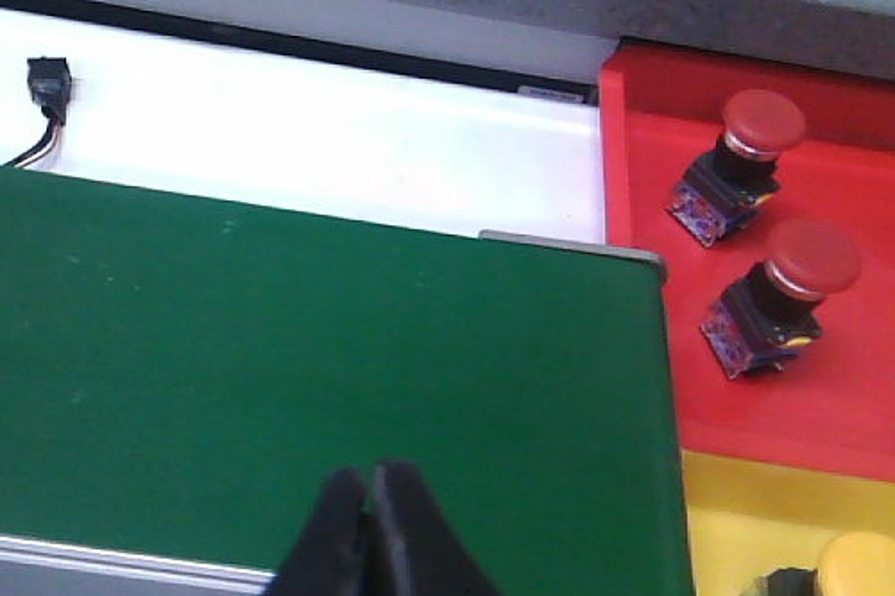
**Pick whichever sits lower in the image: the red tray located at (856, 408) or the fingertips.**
The fingertips.

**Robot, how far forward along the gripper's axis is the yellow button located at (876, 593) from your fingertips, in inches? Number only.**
5.3

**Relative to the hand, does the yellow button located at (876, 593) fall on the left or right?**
right

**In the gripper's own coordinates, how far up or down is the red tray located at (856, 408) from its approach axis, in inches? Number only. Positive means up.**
-4.9

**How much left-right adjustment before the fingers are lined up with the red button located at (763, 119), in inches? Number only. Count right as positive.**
7.0

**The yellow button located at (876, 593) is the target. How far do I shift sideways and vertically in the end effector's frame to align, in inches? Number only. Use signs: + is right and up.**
[6.2, -4.6]

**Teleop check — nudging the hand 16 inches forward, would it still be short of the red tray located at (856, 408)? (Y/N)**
N.

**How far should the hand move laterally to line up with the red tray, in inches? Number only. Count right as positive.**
8.8

